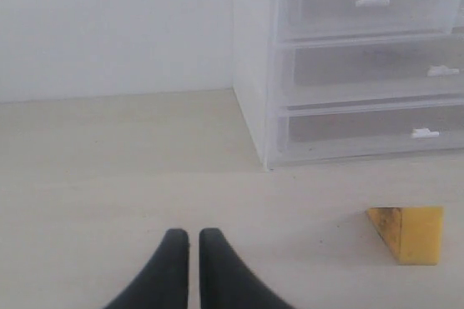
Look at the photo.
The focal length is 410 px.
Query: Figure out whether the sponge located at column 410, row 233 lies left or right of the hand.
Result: right
